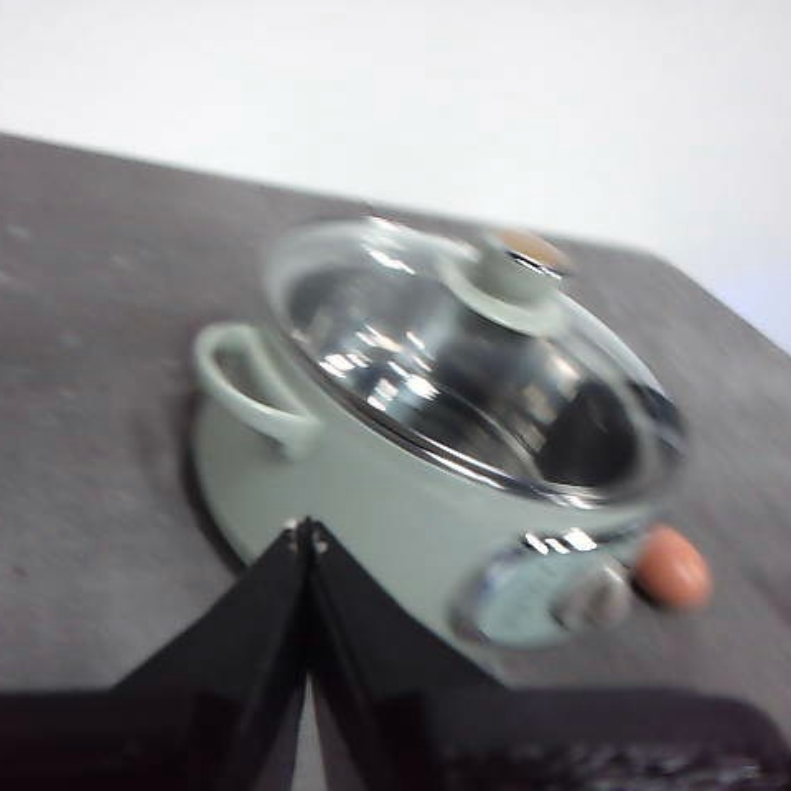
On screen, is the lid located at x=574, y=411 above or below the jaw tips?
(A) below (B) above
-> B
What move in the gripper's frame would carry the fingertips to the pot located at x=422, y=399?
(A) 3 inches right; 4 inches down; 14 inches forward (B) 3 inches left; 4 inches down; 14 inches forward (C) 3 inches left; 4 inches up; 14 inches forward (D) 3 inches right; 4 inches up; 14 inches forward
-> A
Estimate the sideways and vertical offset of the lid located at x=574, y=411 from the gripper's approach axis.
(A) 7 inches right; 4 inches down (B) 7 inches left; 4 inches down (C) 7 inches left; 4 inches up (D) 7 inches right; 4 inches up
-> A
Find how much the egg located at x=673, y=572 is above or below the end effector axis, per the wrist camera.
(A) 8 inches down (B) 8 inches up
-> A
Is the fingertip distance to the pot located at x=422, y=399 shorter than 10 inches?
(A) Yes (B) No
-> B
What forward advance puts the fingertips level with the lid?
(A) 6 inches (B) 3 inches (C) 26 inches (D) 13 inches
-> D
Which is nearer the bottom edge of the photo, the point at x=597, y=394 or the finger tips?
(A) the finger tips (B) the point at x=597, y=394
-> A
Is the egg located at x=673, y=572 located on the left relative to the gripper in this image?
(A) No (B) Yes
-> A
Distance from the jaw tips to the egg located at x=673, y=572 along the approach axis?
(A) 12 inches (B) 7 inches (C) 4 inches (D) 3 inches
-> A
